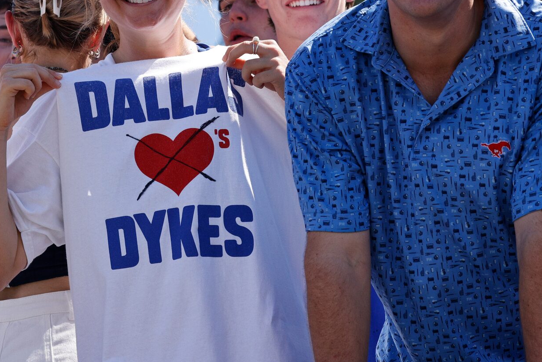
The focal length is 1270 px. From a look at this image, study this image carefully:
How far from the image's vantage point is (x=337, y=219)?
3046 millimetres

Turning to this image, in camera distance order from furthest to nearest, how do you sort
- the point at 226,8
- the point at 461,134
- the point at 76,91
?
the point at 226,8
the point at 76,91
the point at 461,134

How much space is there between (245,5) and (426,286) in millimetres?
2743

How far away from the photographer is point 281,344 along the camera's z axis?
344 cm

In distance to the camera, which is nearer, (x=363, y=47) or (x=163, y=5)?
(x=363, y=47)

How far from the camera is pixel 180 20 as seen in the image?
3789mm

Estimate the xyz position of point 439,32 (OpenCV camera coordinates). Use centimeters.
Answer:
(41, -36, 311)

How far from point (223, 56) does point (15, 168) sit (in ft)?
2.26

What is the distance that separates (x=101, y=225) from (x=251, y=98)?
0.57 metres

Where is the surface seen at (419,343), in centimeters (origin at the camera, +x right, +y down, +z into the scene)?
(36, 40, 318)

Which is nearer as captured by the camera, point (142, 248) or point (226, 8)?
point (142, 248)

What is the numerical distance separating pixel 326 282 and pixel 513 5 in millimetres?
829

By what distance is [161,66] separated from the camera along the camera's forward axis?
365 centimetres

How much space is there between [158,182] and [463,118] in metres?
0.88

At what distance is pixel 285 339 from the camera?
3452 millimetres

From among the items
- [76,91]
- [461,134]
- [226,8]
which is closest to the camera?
[461,134]

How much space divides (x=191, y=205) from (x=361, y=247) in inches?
23.5

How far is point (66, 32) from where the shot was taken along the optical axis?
12.7ft

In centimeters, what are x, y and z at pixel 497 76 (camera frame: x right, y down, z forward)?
(54, -25, 308)

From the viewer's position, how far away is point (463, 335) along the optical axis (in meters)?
3.14

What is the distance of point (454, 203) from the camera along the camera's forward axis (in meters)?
3.07

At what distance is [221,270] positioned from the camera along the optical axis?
11.3 feet

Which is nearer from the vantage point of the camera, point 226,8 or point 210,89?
point 210,89
